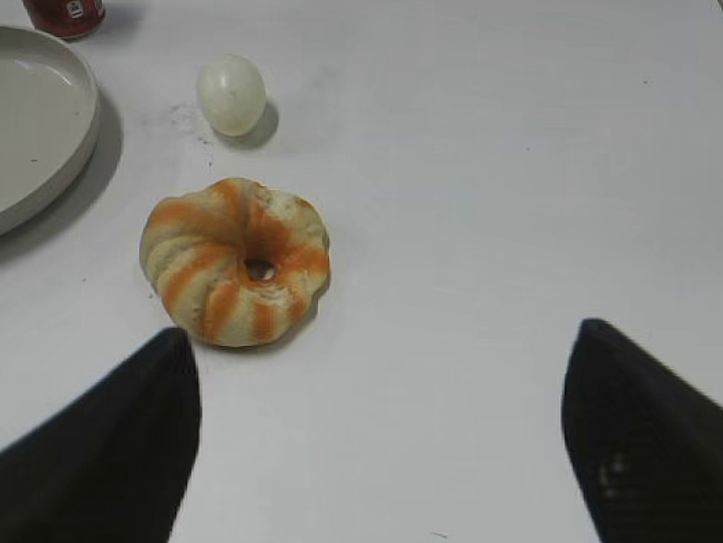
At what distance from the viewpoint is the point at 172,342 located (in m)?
0.111

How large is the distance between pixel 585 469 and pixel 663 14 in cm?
55.1

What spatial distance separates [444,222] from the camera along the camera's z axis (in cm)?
43.8

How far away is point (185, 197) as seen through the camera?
15.58 inches

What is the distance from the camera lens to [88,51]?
0.555m

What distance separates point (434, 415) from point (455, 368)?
30mm

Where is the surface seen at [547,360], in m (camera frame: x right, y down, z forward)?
(0.105, 0.050, 0.379)

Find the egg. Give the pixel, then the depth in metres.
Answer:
[232,97], 0.456 metres

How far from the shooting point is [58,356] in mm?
398

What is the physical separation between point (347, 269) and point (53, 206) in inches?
8.09

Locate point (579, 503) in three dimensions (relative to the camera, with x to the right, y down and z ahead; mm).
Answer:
(107, 114, 335)

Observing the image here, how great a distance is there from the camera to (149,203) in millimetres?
460

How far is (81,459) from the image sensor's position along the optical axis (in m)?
0.081

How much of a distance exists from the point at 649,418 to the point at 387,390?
0.289 m

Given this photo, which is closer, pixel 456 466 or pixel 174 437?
pixel 174 437

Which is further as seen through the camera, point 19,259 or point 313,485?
point 19,259

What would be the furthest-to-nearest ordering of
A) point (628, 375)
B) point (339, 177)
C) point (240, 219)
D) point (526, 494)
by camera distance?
1. point (339, 177)
2. point (240, 219)
3. point (526, 494)
4. point (628, 375)

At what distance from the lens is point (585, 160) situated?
1.521 ft
